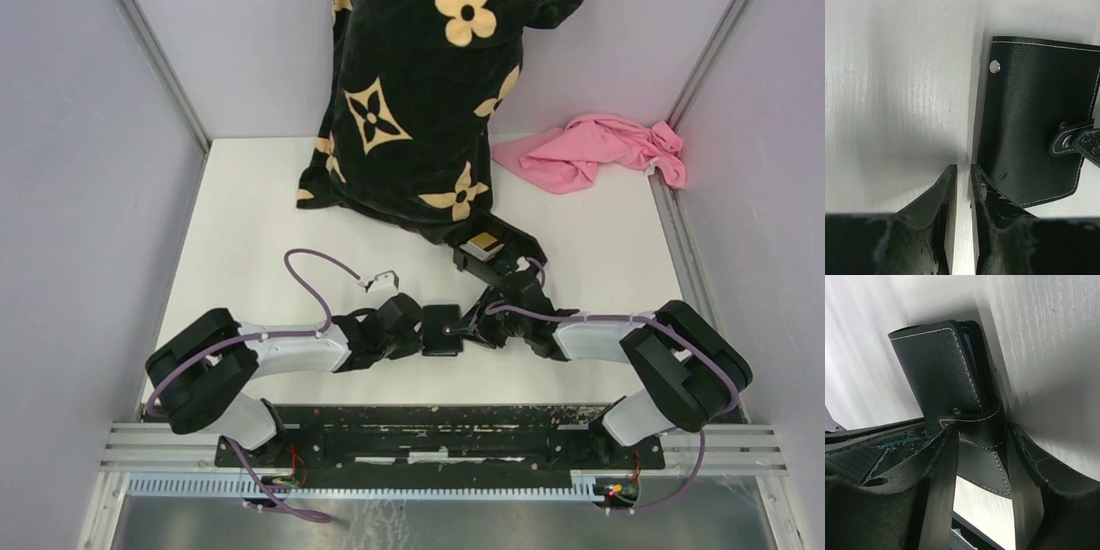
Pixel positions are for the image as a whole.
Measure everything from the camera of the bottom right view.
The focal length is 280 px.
How far is the card holder at pixel 938,369 from my fingertips? No need to be exact. 39 millimetres
